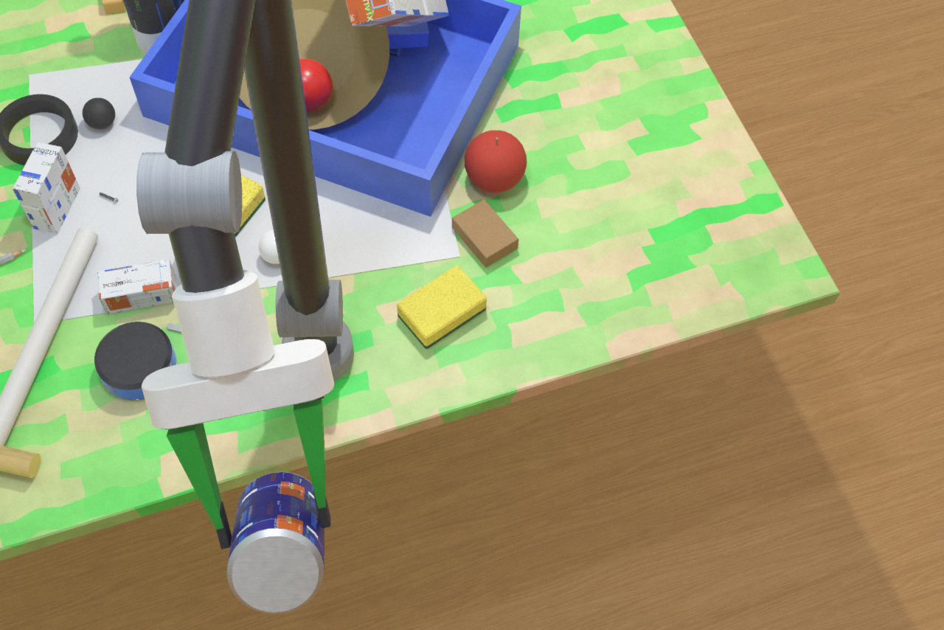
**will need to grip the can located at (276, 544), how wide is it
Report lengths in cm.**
Approximately 7 cm.

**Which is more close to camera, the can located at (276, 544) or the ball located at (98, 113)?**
The can.

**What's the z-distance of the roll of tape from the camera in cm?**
Approximately 150 cm.

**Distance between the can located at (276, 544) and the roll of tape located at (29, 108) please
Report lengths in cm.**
Approximately 85 cm.

